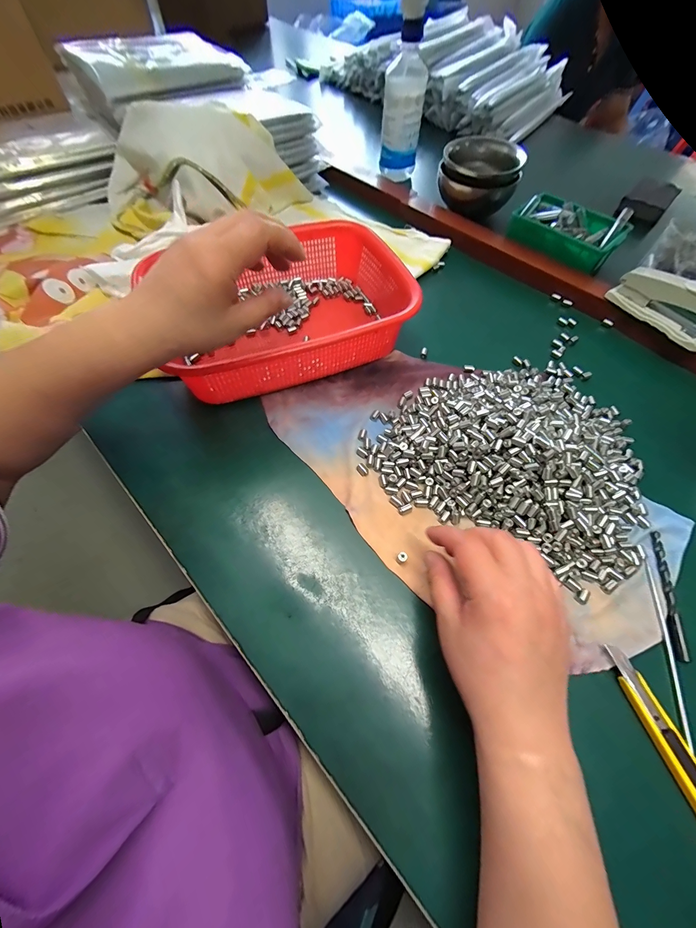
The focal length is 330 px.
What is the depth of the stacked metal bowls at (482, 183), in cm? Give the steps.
Edges: (437, 177), (520, 177)
True span ~ 14.0 cm
Span in pixels = 520 - 437 = 83 px
Distance from the camera = focal length * true span / span in pixels = 330 * 14.0 / 83 = 55.7 cm
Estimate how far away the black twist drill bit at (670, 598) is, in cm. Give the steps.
Edges: (652, 531), (684, 663)
True span ~ 11.3 cm
Span in pixels = sqrt((684 - 652)**2 + (663 - 531)**2) = 136 px
Distance from the camera = focal length * true span / span in pixels = 330 * 11.3 / 136 = 27.4 cm
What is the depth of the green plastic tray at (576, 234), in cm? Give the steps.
Edges: (511, 215), (618, 247)
True span ~ 16.7 cm
Span in pixels = sqrt((618 - 511)**2 + (247 - 215)**2) = 112 px
Distance from the camera = focal length * true span / span in pixels = 330 * 16.7 / 112 = 49.2 cm
